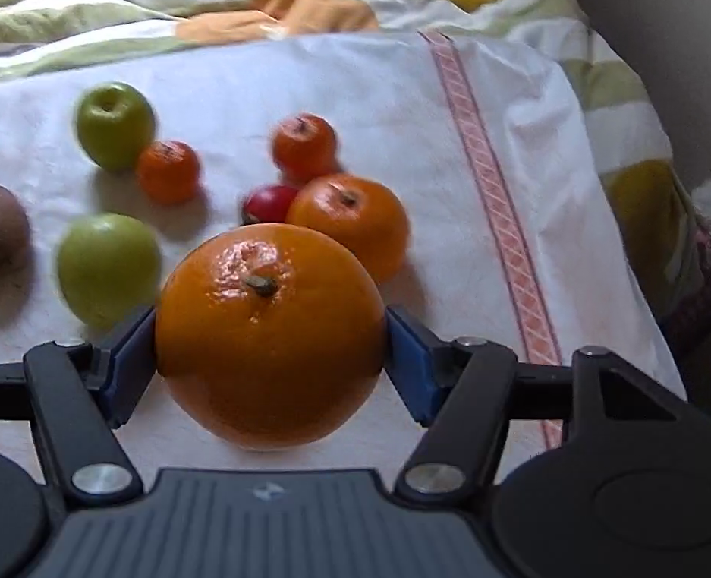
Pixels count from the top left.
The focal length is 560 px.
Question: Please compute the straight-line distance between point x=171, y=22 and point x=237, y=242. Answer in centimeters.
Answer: Estimated: 73 centimeters.

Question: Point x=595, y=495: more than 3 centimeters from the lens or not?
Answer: yes

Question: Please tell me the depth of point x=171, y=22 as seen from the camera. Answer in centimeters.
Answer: Maybe 71 centimeters.

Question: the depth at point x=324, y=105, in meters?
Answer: Estimated at 0.36 meters.

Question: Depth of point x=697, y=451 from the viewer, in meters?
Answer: 0.06 meters, roughly.

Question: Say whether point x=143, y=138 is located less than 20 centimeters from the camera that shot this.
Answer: no

